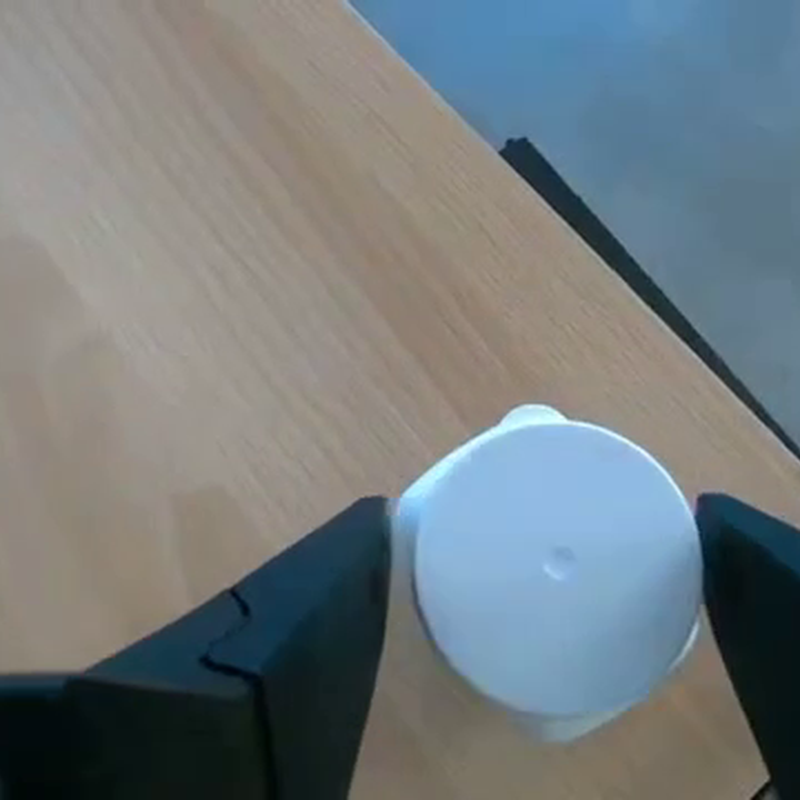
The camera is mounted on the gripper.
A bar sliding in from the left side of the image would reach which one last, the white-capped medicine bottle at pixel (550, 558) or the cap at pixel (427, 567)?
The white-capped medicine bottle

A vertical partition drawn in the image halfway between the cap at pixel (427, 567) and the white-capped medicine bottle at pixel (550, 558) splits the picture in two. Which part holds the cap at pixel (427, 567): left or right?
Left

